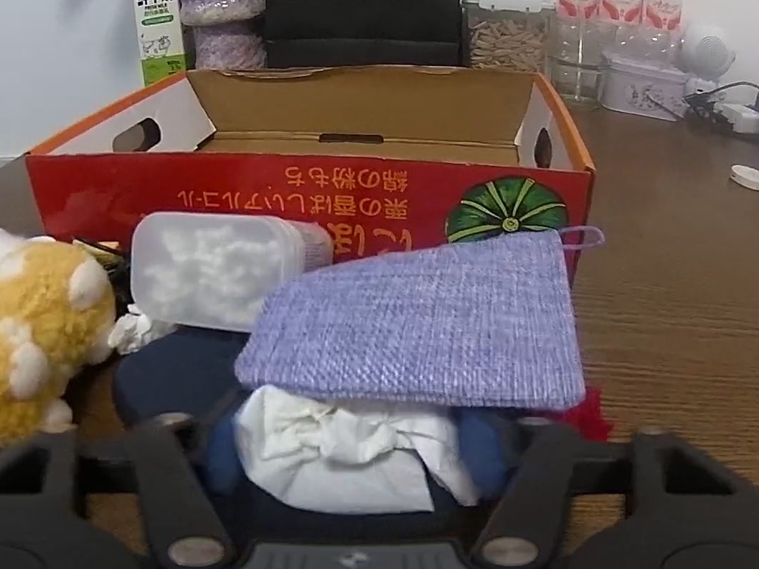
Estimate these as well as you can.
1. Which lies at a shorter distance from the camera: the white-and-yellow plush toy or the purple woven pouch? Reply in plain English.
Closer: the purple woven pouch
2. In the actual world, the white-and-yellow plush toy at <29, 309> is how far from the purple woven pouch at <455, 322>? Round it. Reply in plain English.
About 16 cm, straight-line.
3. What is the length of the purple woven pouch at its widest or tallest, whichever is longer? Round it. Reply in plain English.
Somewhere around 10 cm.
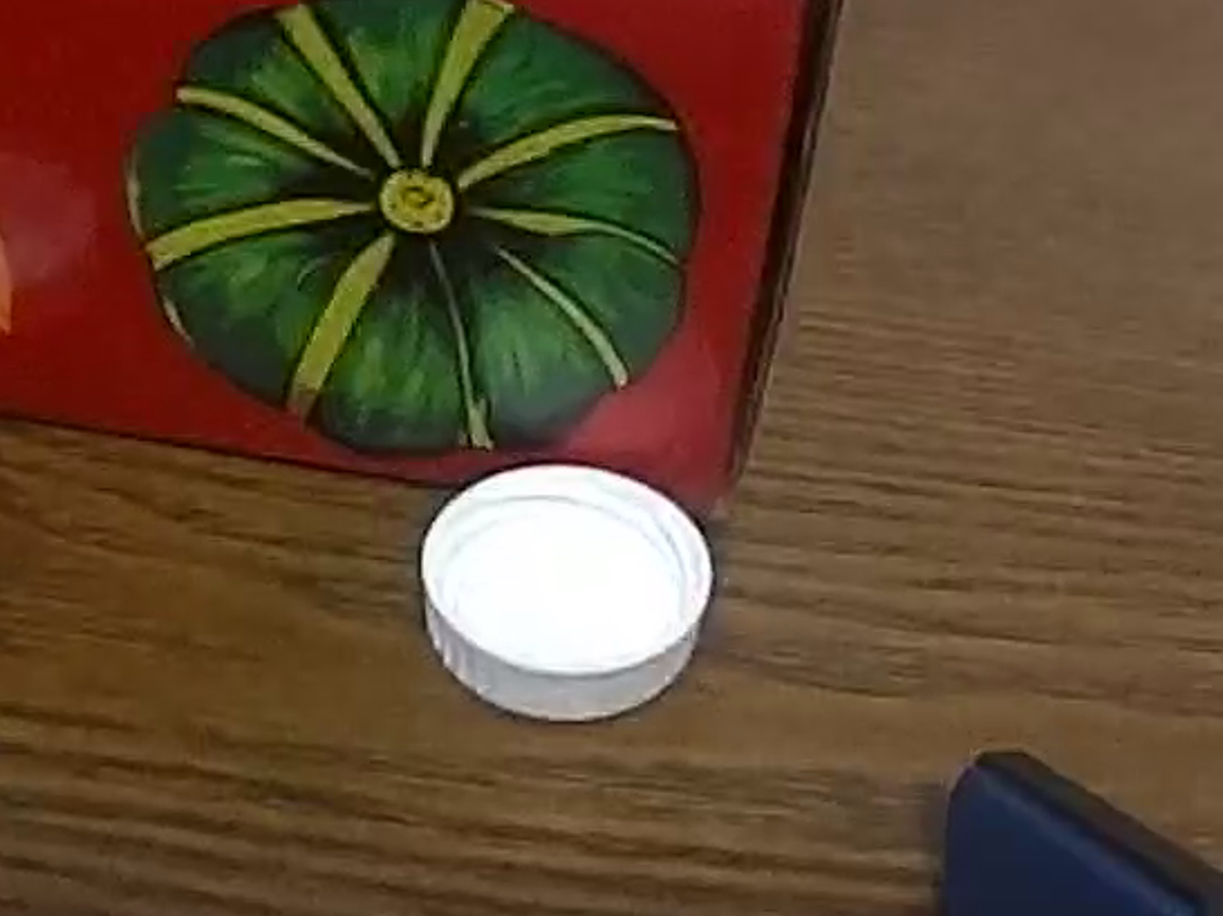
4. In the actual world, the round white plastic cap at <574, 585> is how far from the red cardboard box at <361, 200>? Round it. Reply in plain English.
About 5 cm, straight-line.
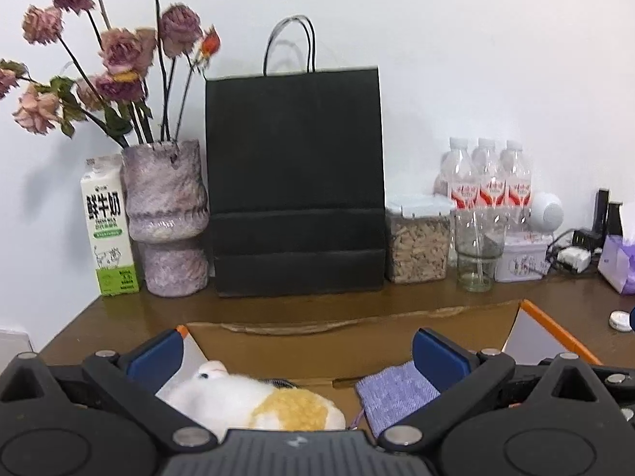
5. In the actual world, the black paper bag at <295, 144> is how far from the white lid at <410, 205>? Round it. Reply in plain English.
About 19 cm, straight-line.
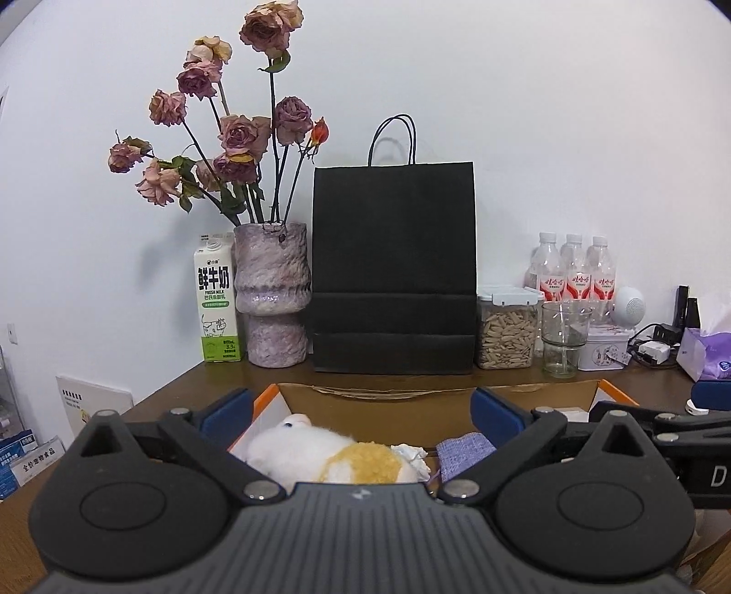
6. In the actual world, the black paper bag at <394, 277> is how far from the plush toy at <293, 452>? Round it. Reply in plain English.
About 35 cm, straight-line.
